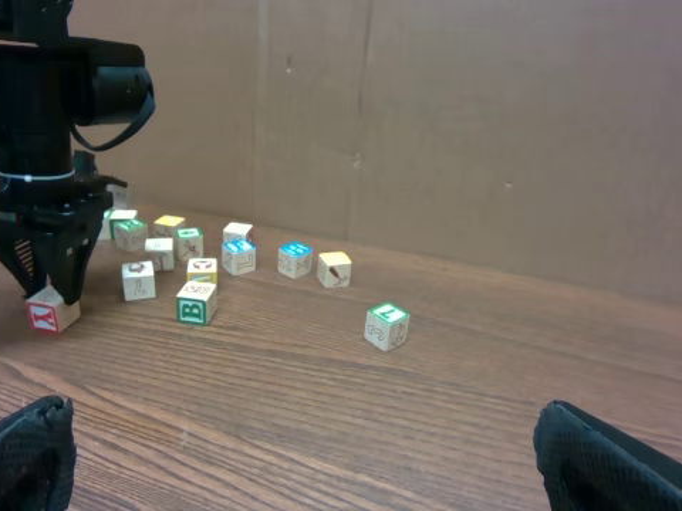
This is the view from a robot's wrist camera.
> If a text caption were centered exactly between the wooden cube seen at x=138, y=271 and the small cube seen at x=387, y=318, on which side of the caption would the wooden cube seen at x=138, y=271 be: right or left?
left
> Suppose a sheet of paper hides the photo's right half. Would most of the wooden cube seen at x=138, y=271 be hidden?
no
